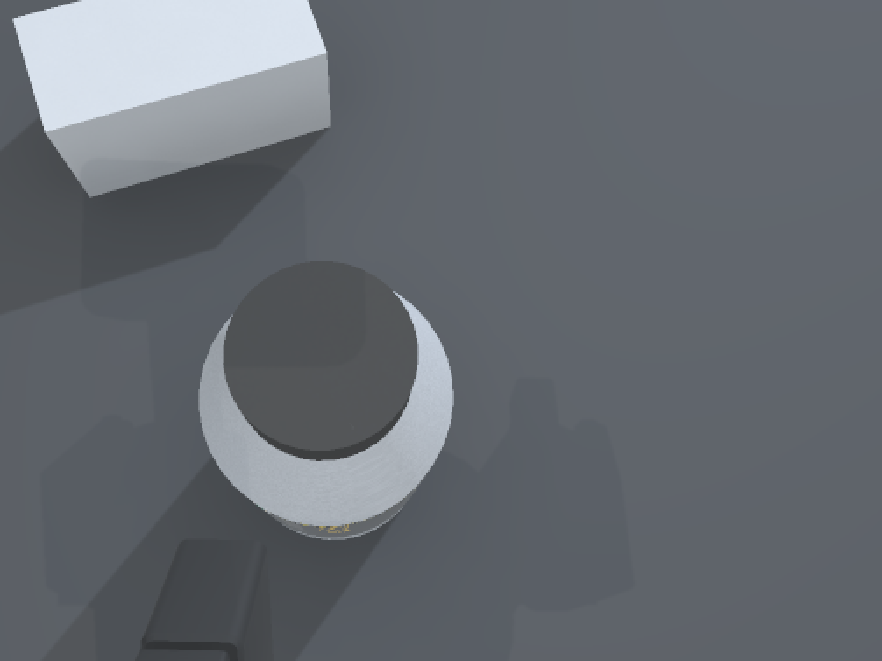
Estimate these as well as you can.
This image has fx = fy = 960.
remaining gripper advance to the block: 158 mm
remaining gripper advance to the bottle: 47 mm
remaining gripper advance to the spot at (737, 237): 183 mm
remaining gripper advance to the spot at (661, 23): 226 mm
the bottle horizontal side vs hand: left
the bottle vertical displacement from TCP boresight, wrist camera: up 4 mm
